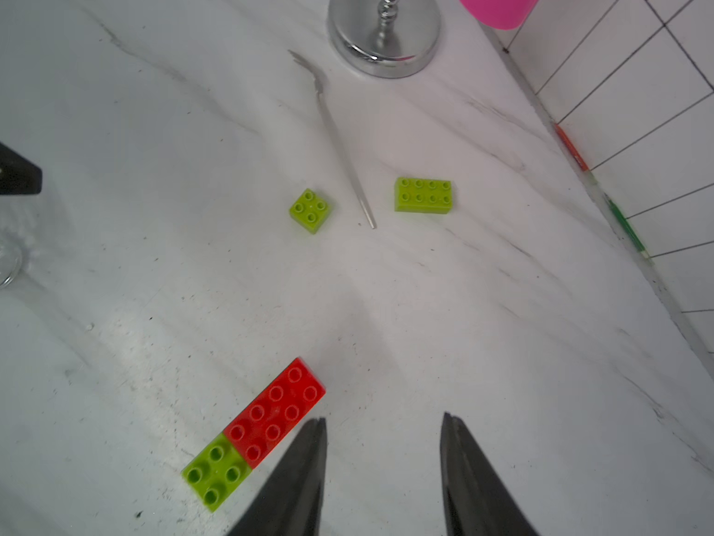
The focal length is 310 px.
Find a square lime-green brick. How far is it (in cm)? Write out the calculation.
Position in the image: (217, 471)
Endpoints: (198, 454), (234, 490)
Apparent span = √((234 − 198)² + (490 − 454)²) = 51 px
True span ≈ 3.2 cm
Distance = focal length × true span / apparent span = 310 × 3.2 / 51 = 19.5 cm
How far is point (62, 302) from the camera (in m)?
0.289
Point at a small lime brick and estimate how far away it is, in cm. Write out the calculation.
Position in the image: (310, 210)
Endpoints: (296, 200), (323, 221)
Apparent span = √((323 − 296)² + (221 − 200)²) = 34 px
True span ≈ 3.4 cm
Distance = focal length × true span / apparent span = 310 × 3.4 / 34 = 31.0 cm
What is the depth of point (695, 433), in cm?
35.7
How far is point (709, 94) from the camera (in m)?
0.297
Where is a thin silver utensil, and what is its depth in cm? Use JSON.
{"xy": [300, 60], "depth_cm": 38.2}
